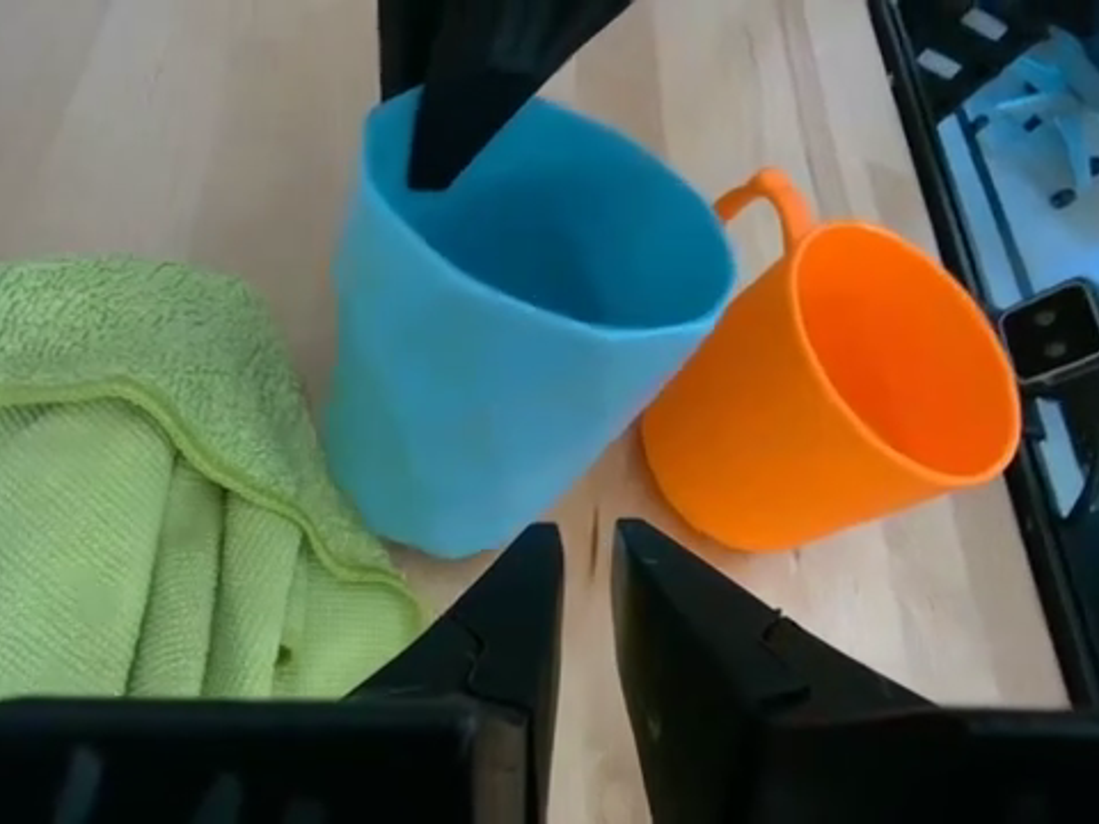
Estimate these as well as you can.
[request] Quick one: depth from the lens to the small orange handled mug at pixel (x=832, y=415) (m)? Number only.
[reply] 0.193
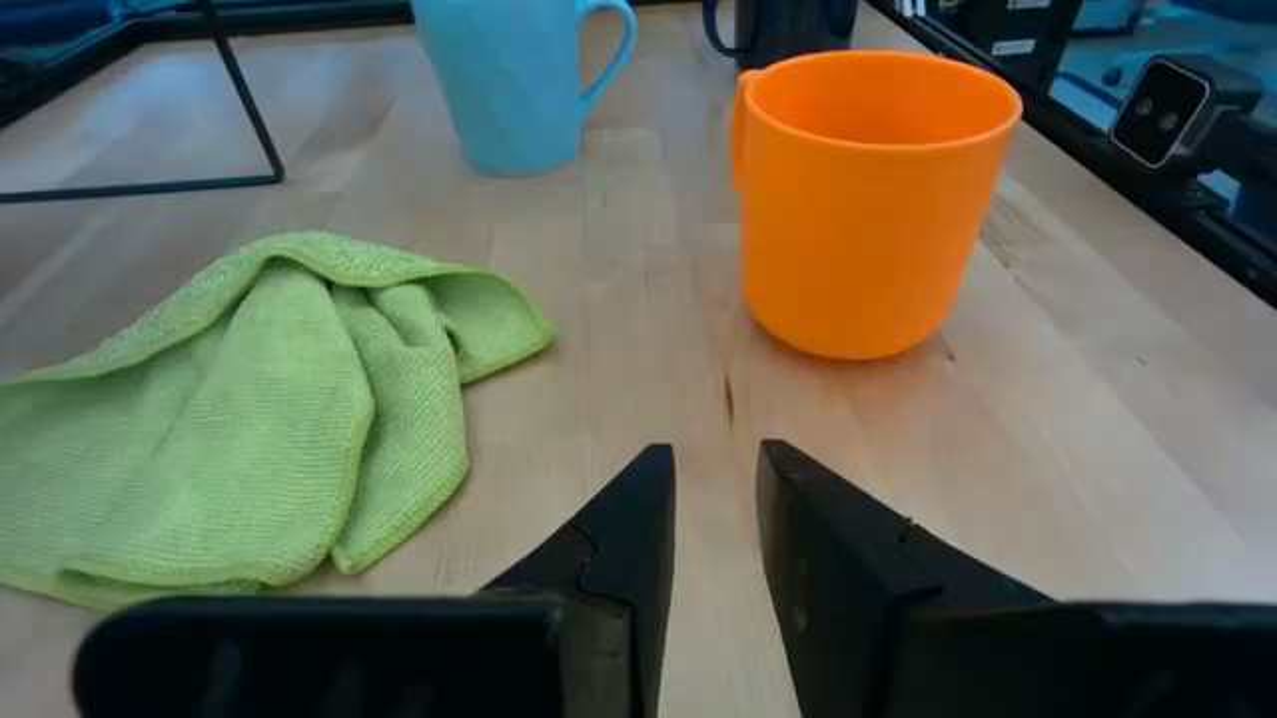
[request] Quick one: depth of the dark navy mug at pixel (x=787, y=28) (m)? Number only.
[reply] 0.458
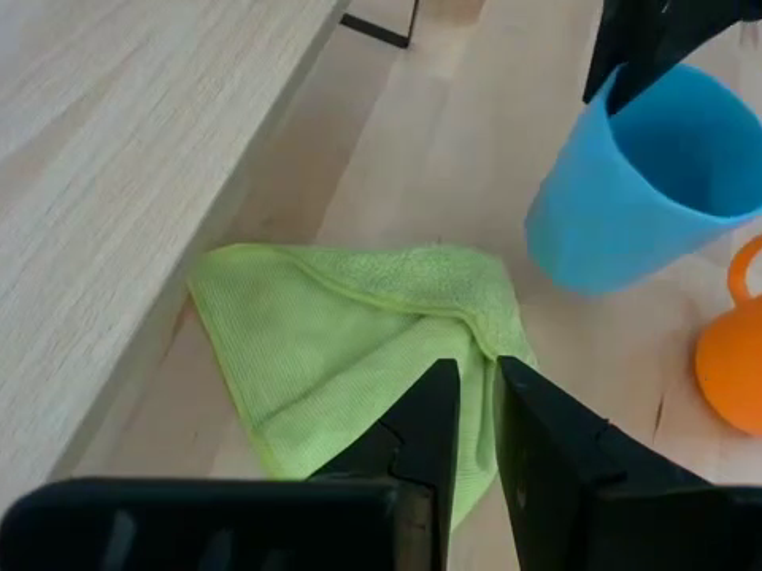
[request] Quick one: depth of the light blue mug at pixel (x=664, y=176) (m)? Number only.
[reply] 0.270
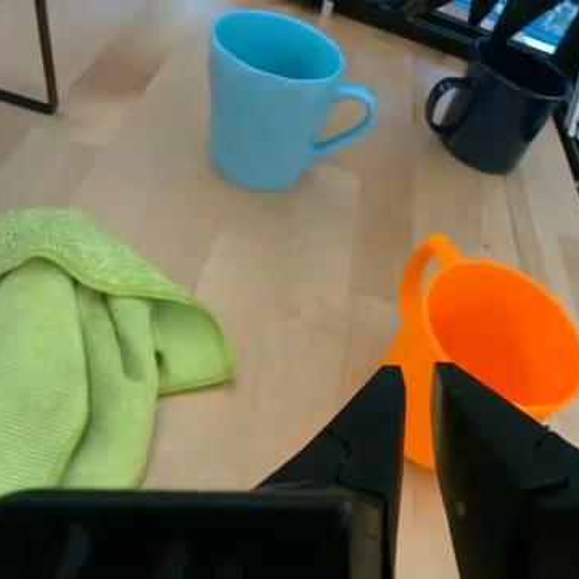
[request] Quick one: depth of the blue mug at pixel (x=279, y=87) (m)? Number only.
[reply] 0.317
